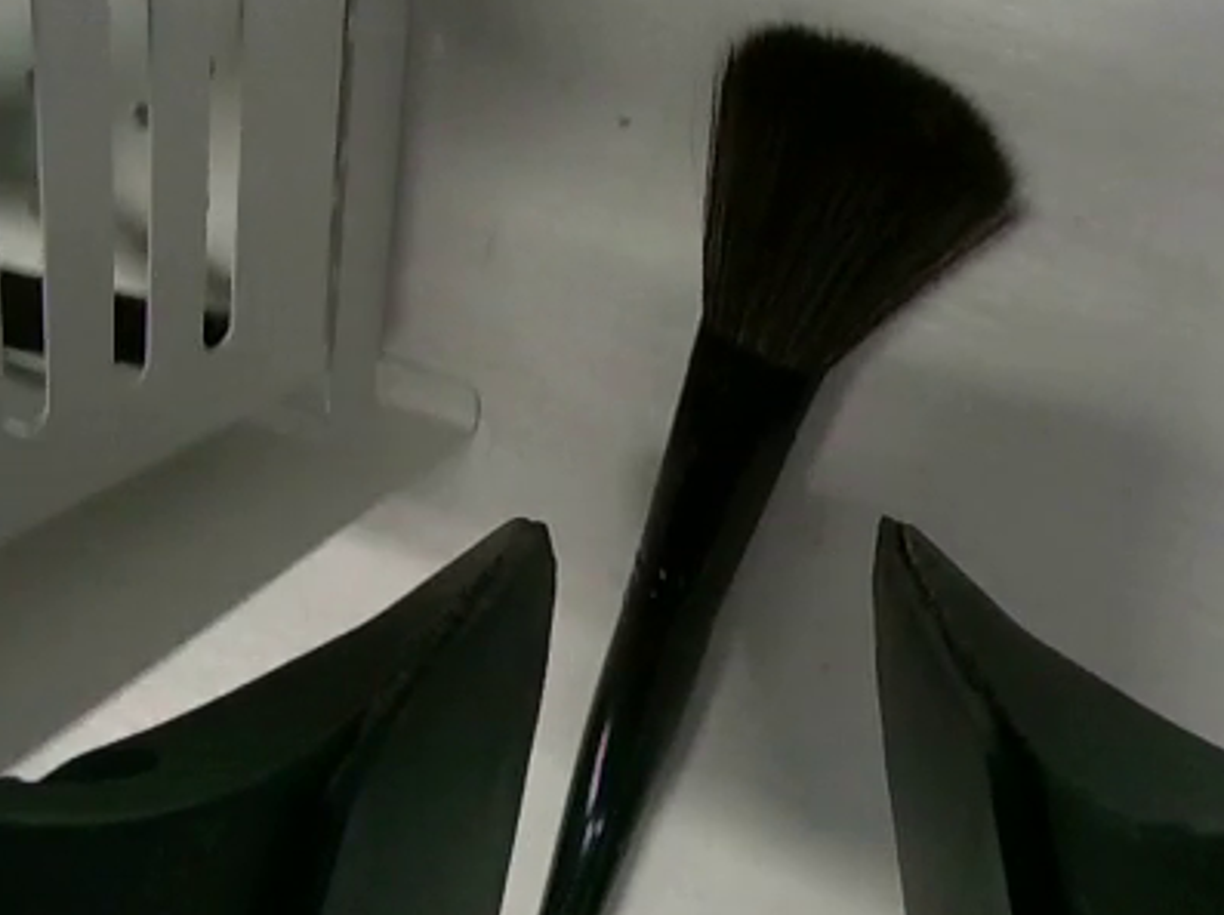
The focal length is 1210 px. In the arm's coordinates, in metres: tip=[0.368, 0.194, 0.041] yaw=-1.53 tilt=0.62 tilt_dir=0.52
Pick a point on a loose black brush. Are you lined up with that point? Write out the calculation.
Loose black brush: at (701, 469)
Spot straight below the gripper: (765, 490)
Error right in the image ≈ -0.009 m
Error up in the image ≈ 0.002 m
Image right, in the arm's axes = (cos(yaw), sin(yaw)) = (cos(-1.53), sin(-1.53)) = (0.041, -0.999)
Image up, in the arm's axes = (-sin(yaw), cos(yaw)) = (0.999, 0.041)
Move = error right · image right + error up · image up = -0.009 · (0.041, -0.999) + 0.002 · (0.999, 0.041) = (0.002, 0.009) m
Target = tip + move = (0.368, 0.194) + (0.002, 0.009) = (0.370, 0.203) m
Distance to move = √(0.002² + 0.009²) = 0.009 m
Lined up (within 0.02 m)? 0.009 < 0.02, so yes
